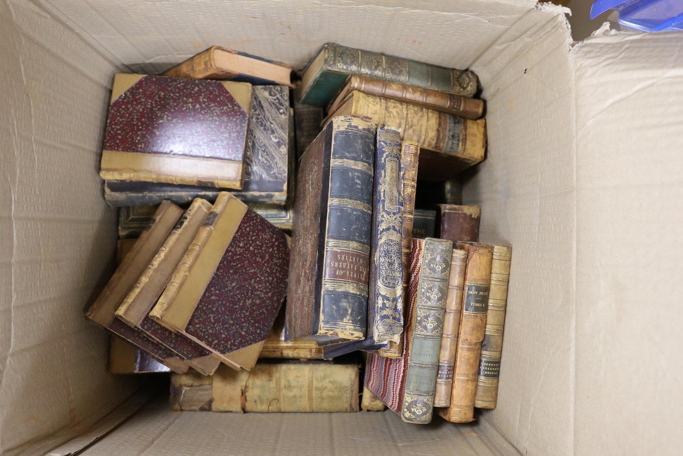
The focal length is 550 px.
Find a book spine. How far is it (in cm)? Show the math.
Position in the image: (347, 232)
Opposite edges: (343, 336), (353, 119)
Size in the image = √((353 − 343)² + (336 − 119)²) = 217 px
Real size ≈ 24.1 cm
Depth = focal length × real size / size in the image = 550 × 24.1 / 217 = 61.1 cm
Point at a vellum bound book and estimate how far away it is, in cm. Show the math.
Position in the image: (176, 131)
Opposite edges: (105, 131), (246, 131)
Size in the image = 246 − 105 = 141 px
Real size ≈ 18.3 cm
Depth = focal length × real size / size in the image = 550 × 18.3 / 141 = 71.4 cm
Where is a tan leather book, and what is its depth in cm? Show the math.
Position in the image: (270, 388)
Opposite edges: (170, 392), (358, 384)
Size in the image = √((358 − 170)² + (392 − 384)²) = 188 px
Real size ≈ 26.1 cm
Depth = focal length × real size / size in the image = 550 × 26.1 / 188 = 76.4 cm
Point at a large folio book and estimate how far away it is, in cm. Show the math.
Position in the image: (331, 235)
Opposite edges: (321, 342), (343, 118)
Size in the image = √((343 − 321)² + (342 − 118)²) = 225 px
Real size ≈ 25.2 cm
Depth = focal length × real size / size in the image = 550 × 25.2 / 225 = 61.6 cm
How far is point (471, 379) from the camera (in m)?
0.635
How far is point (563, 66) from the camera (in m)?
0.559
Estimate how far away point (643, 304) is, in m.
0.463
